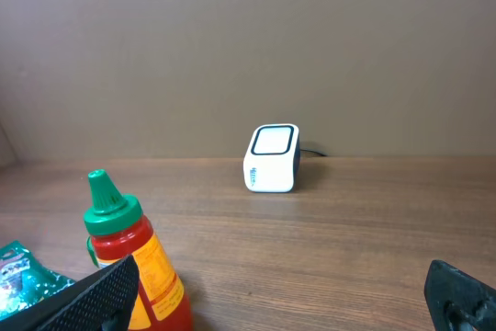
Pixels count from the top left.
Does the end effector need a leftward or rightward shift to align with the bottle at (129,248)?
Left

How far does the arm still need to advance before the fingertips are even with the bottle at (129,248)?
About 0.103 meters

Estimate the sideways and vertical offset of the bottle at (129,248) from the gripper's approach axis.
Left by 0.115 meters and down by 0.078 meters

